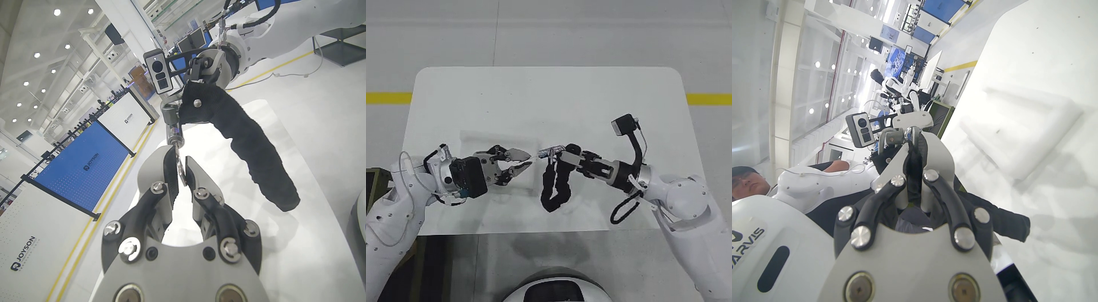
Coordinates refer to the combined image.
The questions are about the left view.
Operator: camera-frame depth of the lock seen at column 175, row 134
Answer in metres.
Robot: 0.141
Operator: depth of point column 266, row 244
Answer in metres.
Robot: 0.242
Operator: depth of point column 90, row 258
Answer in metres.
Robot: 1.641
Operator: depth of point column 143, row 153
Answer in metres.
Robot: 2.885
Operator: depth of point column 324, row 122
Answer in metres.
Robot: 1.073
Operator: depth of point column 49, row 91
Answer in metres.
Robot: 5.189
